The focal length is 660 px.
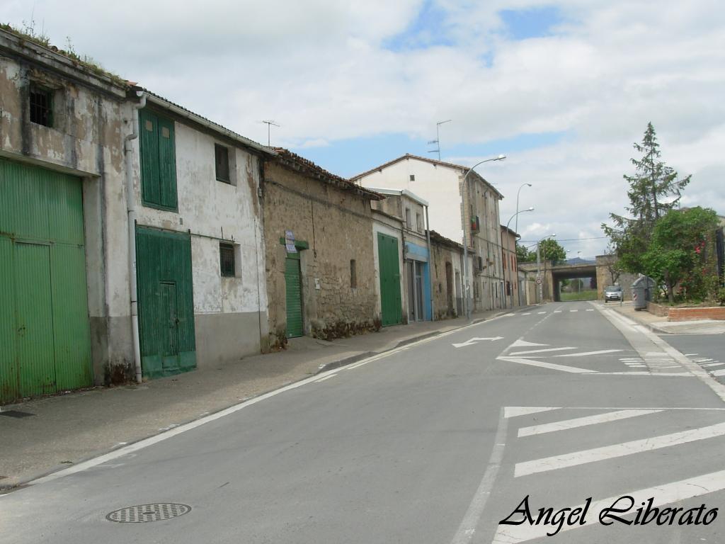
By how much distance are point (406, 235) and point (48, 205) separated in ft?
70.1

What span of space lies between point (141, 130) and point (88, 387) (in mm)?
4899

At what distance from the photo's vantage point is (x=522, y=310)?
4772 cm

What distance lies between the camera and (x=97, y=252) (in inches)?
446

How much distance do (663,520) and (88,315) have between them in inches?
387

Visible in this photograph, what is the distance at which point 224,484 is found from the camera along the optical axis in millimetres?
5430

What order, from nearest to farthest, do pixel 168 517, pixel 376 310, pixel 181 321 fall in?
pixel 168 517, pixel 181 321, pixel 376 310

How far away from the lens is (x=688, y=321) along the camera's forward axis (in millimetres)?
20938

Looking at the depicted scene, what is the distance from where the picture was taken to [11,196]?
9906 mm

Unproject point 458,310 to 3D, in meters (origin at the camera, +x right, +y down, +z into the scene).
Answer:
(5.99, 2.41, 41.12)

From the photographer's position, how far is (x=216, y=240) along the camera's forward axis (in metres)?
14.8

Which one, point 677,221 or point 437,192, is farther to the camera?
point 437,192

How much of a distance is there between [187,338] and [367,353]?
488 centimetres

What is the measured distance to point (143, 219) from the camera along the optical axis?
12.4 metres

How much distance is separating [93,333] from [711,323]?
17.1 metres

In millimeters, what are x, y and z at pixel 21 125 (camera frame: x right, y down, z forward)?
(-5091, -2184, 9844)

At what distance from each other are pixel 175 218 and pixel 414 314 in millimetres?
19486

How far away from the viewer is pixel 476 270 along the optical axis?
48.6 metres

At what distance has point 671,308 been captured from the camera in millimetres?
22031

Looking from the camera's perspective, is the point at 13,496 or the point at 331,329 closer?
the point at 13,496

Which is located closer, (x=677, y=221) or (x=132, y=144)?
(x=132, y=144)

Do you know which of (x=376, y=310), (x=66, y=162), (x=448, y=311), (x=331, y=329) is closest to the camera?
(x=66, y=162)

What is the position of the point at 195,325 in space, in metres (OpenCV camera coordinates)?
(-3.51, 1.12, 13.84)
